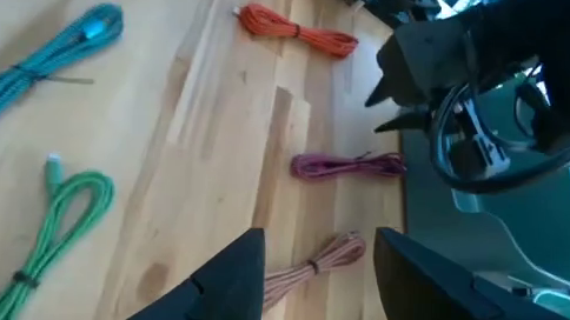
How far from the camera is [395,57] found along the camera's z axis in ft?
0.82

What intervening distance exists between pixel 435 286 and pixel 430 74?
197mm

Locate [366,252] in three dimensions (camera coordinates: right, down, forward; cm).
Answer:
(8.2, 9.3, 37.7)

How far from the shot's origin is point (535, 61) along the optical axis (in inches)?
9.63

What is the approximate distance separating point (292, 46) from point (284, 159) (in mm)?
144

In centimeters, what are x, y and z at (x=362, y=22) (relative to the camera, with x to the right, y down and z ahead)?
(10.7, -18.9, 53.2)

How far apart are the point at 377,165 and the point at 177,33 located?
24.5 centimetres

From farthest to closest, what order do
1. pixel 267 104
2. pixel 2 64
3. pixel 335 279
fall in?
pixel 267 104
pixel 335 279
pixel 2 64

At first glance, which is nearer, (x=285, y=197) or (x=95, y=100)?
(x=95, y=100)

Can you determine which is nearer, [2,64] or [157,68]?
[2,64]

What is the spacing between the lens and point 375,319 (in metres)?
0.35

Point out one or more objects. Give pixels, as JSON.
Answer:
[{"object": "green cable", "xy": [58, 235]}, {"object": "pink cable", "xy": [310, 264]}]

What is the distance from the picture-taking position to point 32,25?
0.28 meters

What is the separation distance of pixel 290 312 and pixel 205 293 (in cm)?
25.9

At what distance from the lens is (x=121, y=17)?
0.30 m

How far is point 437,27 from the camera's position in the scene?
0.24 meters

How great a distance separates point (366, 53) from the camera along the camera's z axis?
512 millimetres

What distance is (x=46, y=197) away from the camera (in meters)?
0.24
